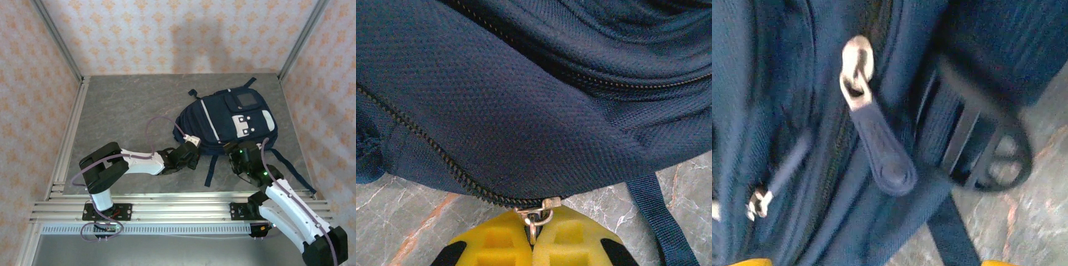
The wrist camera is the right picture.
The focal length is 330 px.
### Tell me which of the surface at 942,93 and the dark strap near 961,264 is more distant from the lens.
dark strap near 961,264

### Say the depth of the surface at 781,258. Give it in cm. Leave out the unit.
14.0

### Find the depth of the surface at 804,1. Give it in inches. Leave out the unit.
4.1

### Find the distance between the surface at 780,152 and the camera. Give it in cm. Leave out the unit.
12.3

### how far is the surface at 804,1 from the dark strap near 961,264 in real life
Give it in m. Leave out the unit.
0.151

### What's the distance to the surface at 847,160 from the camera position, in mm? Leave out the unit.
120

